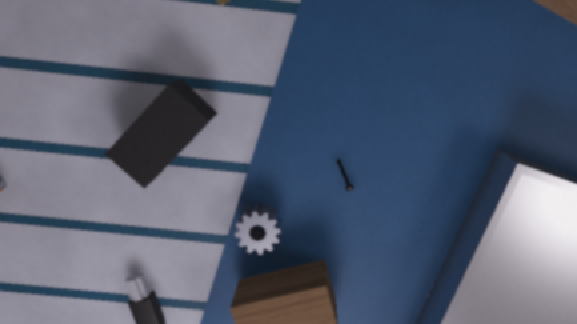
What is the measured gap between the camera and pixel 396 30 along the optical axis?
0.309m

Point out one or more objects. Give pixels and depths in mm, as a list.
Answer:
- plug (144, 307): 354 mm
- gear (259, 235): 338 mm
- block (284, 307): 320 mm
- bolt (344, 175): 330 mm

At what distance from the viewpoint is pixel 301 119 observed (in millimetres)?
326

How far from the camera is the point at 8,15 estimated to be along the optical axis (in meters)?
0.321

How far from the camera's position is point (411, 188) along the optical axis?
33.4 cm

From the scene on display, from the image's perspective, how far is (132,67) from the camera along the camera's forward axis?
1.067 feet

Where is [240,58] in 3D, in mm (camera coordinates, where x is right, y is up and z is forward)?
(-29, 64, 320)

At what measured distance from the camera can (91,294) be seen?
0.368m

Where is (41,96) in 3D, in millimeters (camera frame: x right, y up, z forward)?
(-153, 41, 333)

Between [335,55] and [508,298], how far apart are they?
0.203 metres

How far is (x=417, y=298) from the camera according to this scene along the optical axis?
0.354 meters

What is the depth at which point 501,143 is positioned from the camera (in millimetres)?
323
